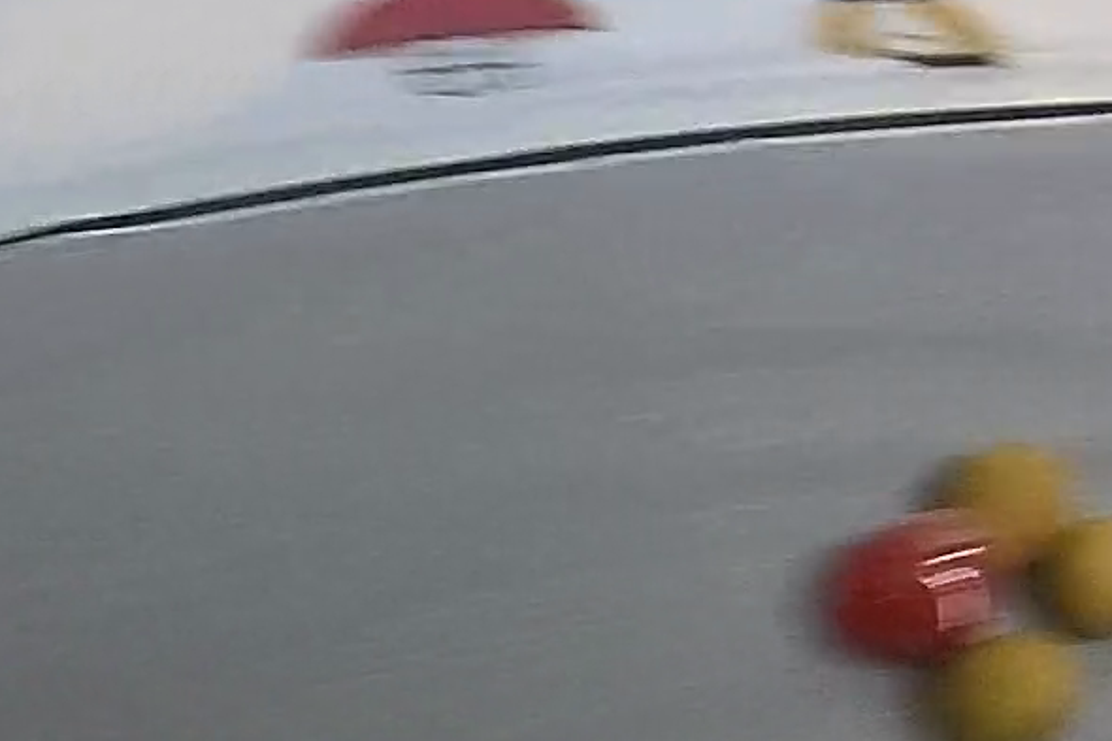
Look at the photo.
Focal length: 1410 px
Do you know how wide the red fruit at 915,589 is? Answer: From the image, the width of the red fruit at 915,589 is estimated at 3.5 cm.
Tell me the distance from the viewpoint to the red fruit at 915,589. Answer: The depth of the red fruit at 915,589 is 26.7 cm.
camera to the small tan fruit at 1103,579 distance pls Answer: The z-distance from the camera to the small tan fruit at 1103,579 is 27.2 cm.
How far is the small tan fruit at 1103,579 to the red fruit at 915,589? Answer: Measured in 3D, the distance from the small tan fruit at 1103,579 to the red fruit at 915,589 is 4.4 cm.
